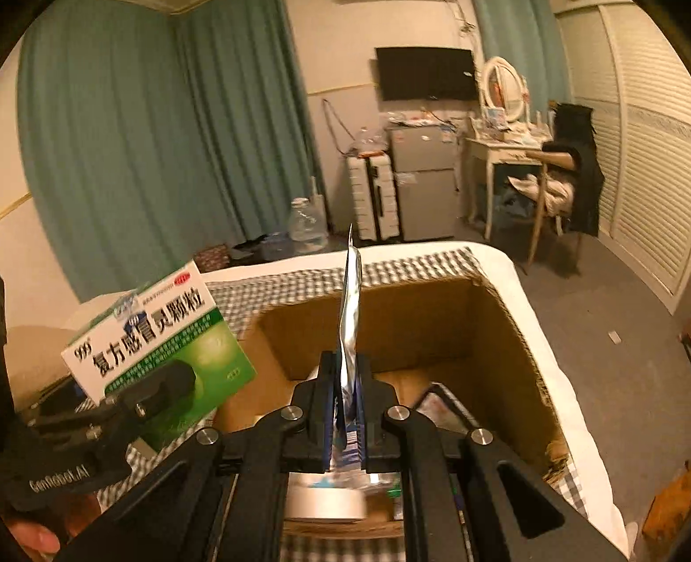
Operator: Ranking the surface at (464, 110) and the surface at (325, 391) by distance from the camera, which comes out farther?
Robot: surface at (464, 110)
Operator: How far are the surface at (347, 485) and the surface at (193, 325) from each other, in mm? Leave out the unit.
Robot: 212
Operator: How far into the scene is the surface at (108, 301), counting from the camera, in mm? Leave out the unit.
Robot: 729
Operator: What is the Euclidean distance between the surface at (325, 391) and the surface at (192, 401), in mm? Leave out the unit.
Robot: 68
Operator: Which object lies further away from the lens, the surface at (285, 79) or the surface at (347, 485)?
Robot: surface at (285, 79)
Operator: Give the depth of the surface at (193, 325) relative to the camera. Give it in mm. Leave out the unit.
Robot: 111
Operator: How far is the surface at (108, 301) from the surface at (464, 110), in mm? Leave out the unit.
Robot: 2413
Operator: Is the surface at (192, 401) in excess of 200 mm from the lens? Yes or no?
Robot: no
